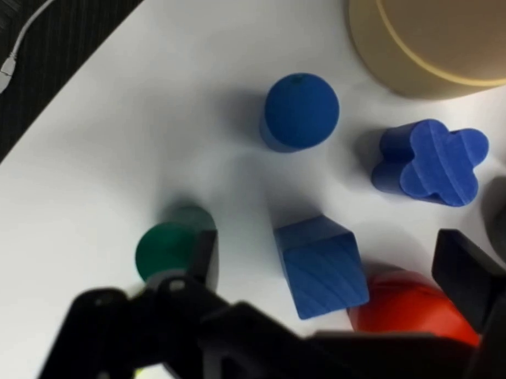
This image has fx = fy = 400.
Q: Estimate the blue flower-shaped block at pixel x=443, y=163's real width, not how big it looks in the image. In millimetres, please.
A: 47 millimetres.
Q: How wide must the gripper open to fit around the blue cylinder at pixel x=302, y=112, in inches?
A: 1.1 inches.
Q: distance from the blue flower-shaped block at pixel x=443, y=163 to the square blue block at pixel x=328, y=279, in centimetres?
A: 7.5 centimetres.
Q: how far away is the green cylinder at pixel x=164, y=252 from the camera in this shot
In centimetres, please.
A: 16.2 centimetres.
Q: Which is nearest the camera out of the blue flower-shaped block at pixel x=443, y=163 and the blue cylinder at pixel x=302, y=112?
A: The blue cylinder.
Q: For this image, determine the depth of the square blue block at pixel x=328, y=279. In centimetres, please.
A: 16.3 centimetres.
